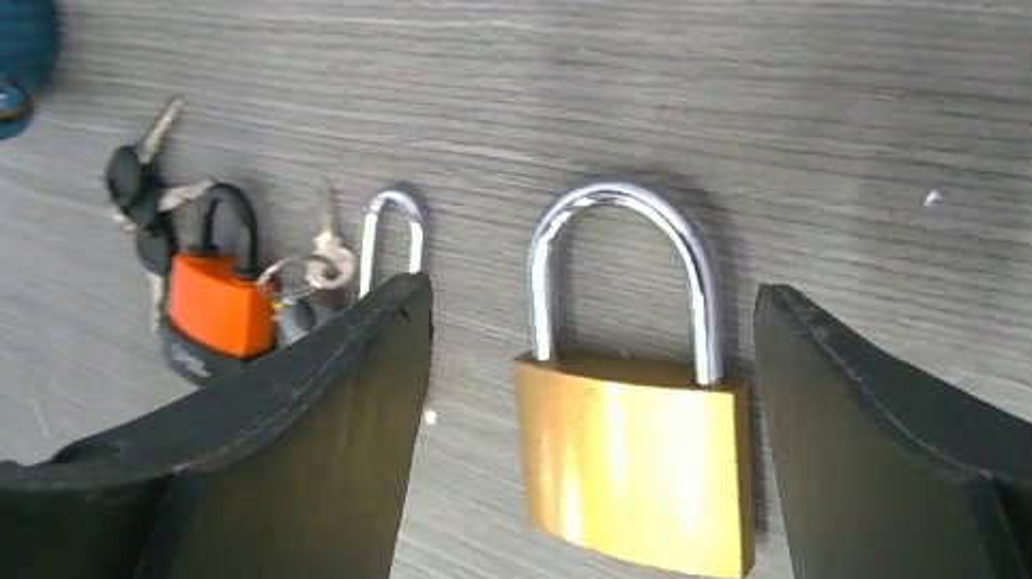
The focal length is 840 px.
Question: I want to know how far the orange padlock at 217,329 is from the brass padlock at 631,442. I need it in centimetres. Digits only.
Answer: 16.4

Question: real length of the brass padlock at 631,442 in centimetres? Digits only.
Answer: 9.8

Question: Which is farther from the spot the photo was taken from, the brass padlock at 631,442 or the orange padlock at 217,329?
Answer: orange padlock

